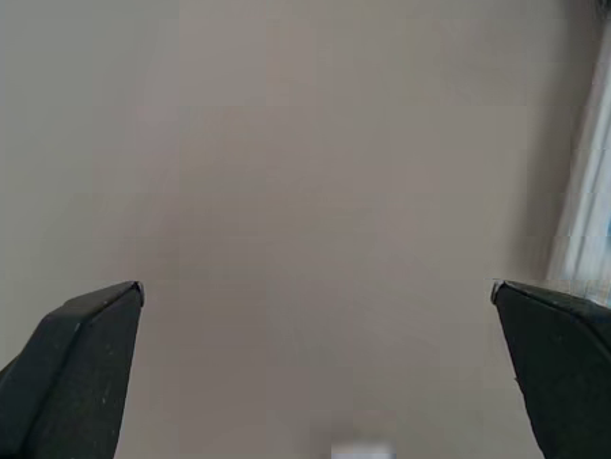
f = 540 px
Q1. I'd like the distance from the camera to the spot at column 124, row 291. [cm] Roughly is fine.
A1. 9 centimeters

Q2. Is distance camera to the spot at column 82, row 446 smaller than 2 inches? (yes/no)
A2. no

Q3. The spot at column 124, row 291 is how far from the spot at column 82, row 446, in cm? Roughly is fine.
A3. 3 centimeters

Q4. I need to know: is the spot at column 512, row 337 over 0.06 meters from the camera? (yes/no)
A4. yes

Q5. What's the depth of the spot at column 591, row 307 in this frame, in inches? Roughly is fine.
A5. 3 inches

